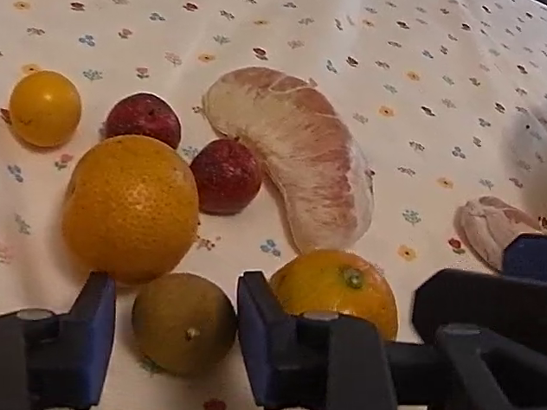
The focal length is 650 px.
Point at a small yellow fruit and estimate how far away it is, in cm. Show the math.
Pixel: (46, 107)
Edges: (33, 149), (54, 71)
Size in the image = √((54 − 33)² + (149 − 71)²) = 81 px
Actual size ≈ 2.7 cm
Depth = focal length × actual size / size in the image = 650 × 2.7 / 81 = 21.7 cm
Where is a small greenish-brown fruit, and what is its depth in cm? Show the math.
Pixel: (184, 323)
Edges: (183, 272), (183, 377)
Size in the image = 377 − 272 = 105 px
Actual size ≈ 2.7 cm
Depth = focal length × actual size / size in the image = 650 × 2.7 / 105 = 16.7 cm
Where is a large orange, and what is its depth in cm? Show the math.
Pixel: (131, 208)
Edges: (121, 282), (142, 135)
Size in the image = √((142 − 121)² + (282 − 135)²) = 148 px
Actual size ≈ 4.0 cm
Depth = focal length × actual size / size in the image = 650 × 4.0 / 148 = 17.6 cm
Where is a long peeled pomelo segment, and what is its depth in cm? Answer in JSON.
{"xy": [295, 155], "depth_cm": 22.7}
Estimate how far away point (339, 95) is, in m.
0.288
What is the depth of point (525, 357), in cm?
8.2
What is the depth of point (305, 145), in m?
0.229
